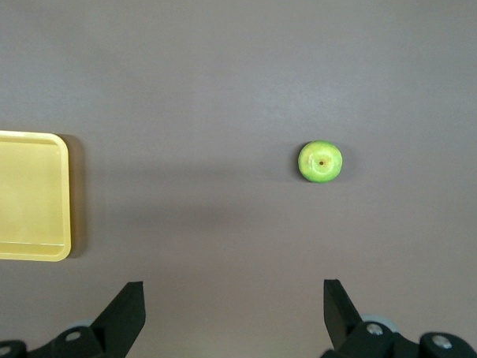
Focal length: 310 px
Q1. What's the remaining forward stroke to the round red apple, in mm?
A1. Round red apple not found

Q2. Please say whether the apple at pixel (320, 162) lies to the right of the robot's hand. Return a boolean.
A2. True

